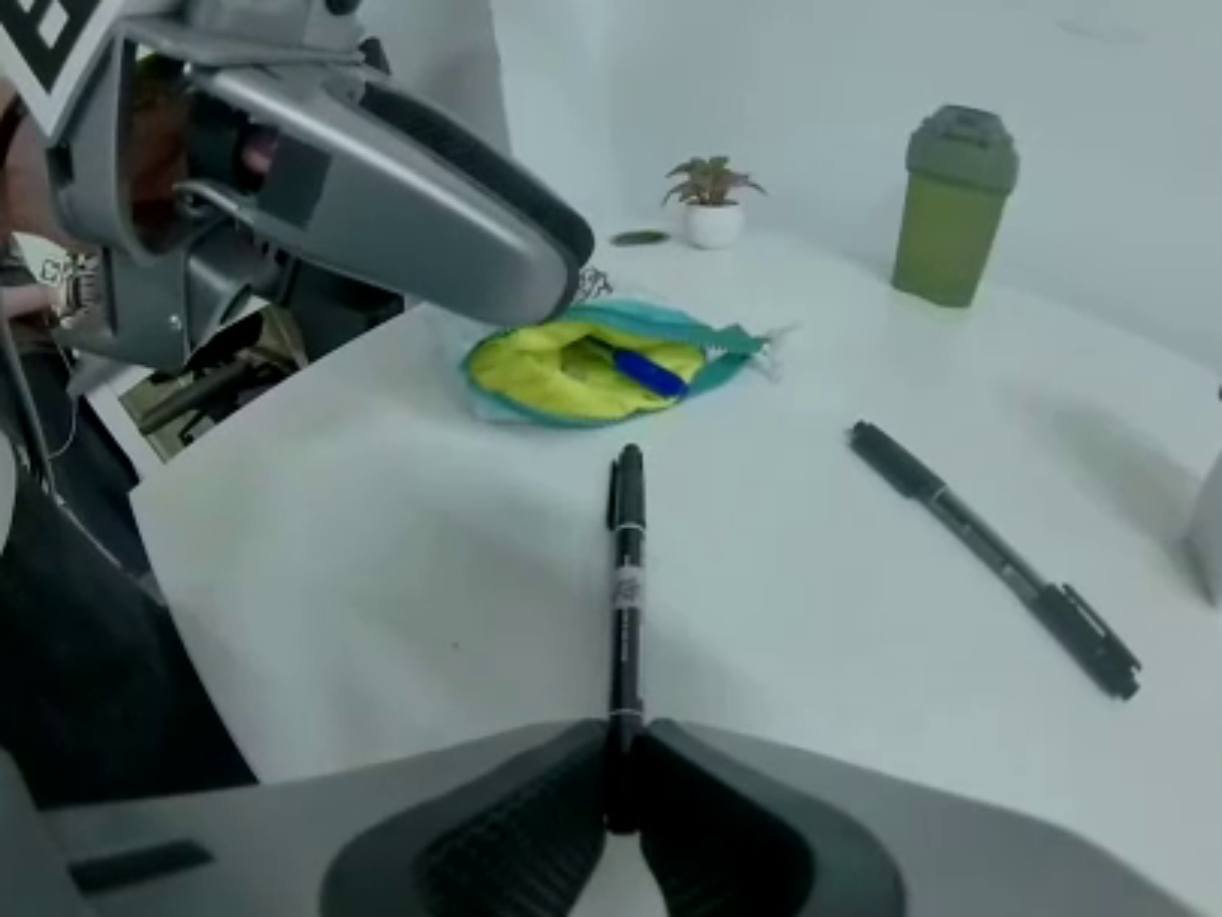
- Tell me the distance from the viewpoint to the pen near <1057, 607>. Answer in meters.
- 0.124 metres
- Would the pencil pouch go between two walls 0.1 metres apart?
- yes
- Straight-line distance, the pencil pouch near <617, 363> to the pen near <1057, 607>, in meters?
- 0.212 metres
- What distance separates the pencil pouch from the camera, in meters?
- 0.220 metres
